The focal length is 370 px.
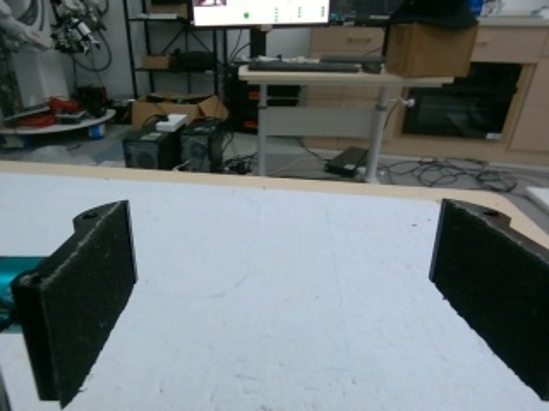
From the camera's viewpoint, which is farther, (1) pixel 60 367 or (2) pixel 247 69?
(2) pixel 247 69

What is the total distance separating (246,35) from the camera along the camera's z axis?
3.04 meters

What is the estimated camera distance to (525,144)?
259.4 centimetres

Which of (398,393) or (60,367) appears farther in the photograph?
(398,393)

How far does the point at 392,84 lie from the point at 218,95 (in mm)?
1883

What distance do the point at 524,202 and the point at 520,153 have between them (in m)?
0.67

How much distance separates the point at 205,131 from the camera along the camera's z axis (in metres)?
1.81

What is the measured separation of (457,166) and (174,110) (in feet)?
6.49

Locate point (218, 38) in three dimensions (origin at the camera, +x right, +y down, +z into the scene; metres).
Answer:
(-0.464, -1.383, 3.042)

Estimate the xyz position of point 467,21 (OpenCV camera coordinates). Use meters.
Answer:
(0.680, -0.654, 1.372)

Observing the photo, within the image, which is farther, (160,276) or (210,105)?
(210,105)

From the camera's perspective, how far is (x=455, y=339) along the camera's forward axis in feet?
0.80

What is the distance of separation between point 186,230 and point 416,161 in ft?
8.45

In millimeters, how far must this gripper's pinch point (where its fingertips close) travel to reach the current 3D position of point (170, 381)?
140

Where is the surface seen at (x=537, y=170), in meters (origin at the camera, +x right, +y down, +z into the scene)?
(1.732, -0.233, 2.601)

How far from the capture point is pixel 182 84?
3234 millimetres

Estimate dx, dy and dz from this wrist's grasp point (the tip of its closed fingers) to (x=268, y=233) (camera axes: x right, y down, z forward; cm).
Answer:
(-0.6, 2.0, 23.7)

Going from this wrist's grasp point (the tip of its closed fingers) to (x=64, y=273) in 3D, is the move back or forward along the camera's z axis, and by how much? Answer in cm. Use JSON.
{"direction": "back", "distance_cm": 4.7}

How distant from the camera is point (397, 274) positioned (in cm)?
30.4

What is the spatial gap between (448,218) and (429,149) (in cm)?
284.3

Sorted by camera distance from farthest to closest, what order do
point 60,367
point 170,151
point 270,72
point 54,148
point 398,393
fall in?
point 54,148 > point 170,151 > point 270,72 > point 398,393 > point 60,367

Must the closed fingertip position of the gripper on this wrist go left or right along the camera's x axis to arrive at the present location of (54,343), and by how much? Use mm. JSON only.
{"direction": "left", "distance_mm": 38}

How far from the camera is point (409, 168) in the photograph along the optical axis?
2522 mm

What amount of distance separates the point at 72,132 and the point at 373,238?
3076 mm

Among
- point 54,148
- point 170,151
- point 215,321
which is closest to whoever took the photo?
point 215,321

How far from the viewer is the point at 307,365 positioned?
0.22 metres

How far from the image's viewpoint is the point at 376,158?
2.03 metres
